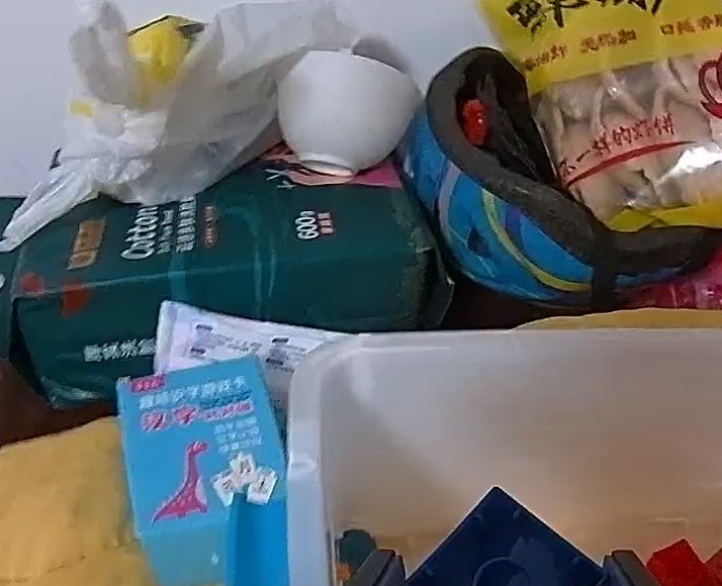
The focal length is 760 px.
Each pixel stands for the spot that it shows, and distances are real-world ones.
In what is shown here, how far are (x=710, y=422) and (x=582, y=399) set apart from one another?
77mm

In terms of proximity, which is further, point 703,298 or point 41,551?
point 703,298

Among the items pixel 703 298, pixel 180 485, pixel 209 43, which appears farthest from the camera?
pixel 703 298

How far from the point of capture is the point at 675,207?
1.546ft

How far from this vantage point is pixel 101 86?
0.342m

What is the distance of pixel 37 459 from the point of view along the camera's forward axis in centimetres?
39.2

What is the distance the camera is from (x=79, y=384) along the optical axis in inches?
18.32

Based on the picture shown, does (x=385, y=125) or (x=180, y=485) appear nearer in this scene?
(x=180, y=485)

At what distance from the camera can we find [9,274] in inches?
19.61

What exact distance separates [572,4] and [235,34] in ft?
0.772

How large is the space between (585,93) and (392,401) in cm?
28.5

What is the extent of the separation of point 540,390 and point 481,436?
0.036 metres

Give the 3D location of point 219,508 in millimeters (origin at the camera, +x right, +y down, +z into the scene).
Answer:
(-67, 97, 336)

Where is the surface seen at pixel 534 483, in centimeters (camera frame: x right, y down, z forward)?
(8.6, 9.5, 36.2)

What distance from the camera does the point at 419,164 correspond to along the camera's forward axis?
19.82 inches

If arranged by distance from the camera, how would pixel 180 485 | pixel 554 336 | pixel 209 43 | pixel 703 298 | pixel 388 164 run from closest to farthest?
pixel 554 336 < pixel 180 485 < pixel 209 43 < pixel 703 298 < pixel 388 164

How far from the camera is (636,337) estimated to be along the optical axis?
1.019ft

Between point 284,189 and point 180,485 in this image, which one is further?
point 284,189

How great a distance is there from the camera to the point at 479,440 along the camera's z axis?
1.112ft

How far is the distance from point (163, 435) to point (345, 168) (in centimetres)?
22.7

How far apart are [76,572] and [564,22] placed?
45.7 cm

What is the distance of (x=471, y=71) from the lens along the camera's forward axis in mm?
521

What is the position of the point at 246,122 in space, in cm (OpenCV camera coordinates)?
(-7.8, -11.3, 48.8)
